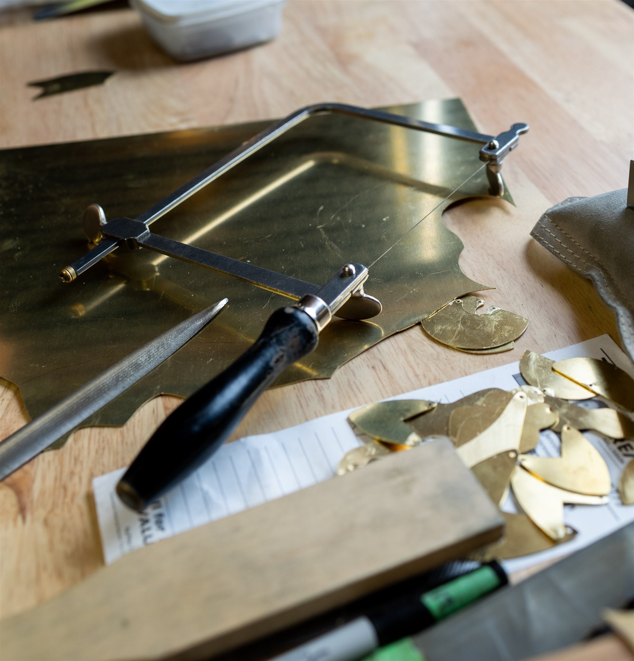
Query: What is the Euclidean distance between the brass offcut scrap located at (473,325) and the point at (399,517)?
1) 105 millimetres
2) 182 millimetres
Result: 1)
Query: What's the distance to the brass offcut scrap located at (473,325) from the camera position?
1) 700 millimetres
2) 1274 millimetres
3) 2320 millimetres
4) 384 millimetres
Result: 4)
Query: Depth-wise, the point at (426,327) or the point at (266,531): which comes first?
1) the point at (266,531)
2) the point at (426,327)
Result: 1)
Query: Determine whether the point at (493,213) or the point at (399,517) is closer to the camera.
1) the point at (493,213)
2) the point at (399,517)
Result: 2)
Query: Q: distance between the point at (426,327) and the point at (493,213)?
1) 85 millimetres
2) 55 millimetres
3) 130 millimetres
Result: 1)
